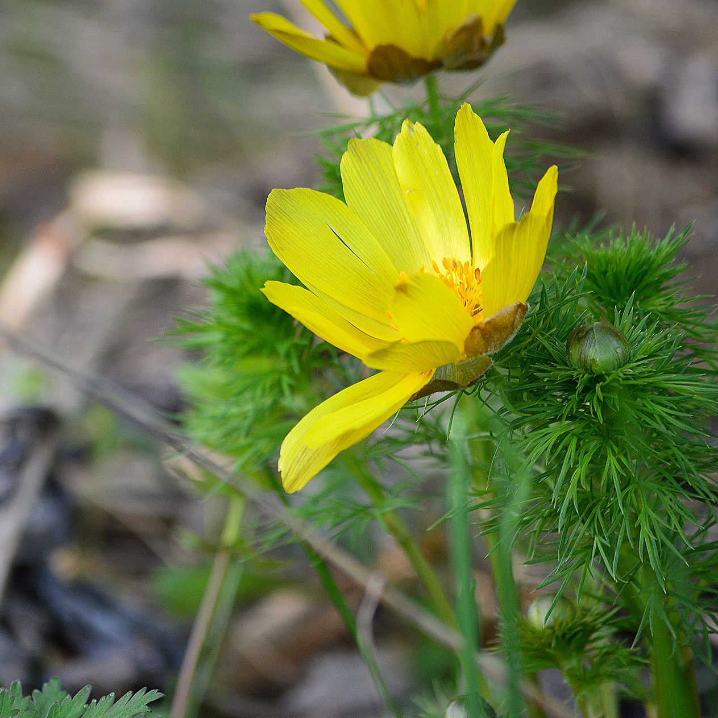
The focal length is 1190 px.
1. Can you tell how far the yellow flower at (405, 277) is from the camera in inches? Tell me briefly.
It's about 6.1 in away.
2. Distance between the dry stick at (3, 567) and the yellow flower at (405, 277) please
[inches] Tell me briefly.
Approximately 5.1 in.
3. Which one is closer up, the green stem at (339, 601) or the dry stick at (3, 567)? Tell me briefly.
That's the green stem.
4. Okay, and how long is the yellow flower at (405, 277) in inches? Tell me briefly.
About 2.1 in.
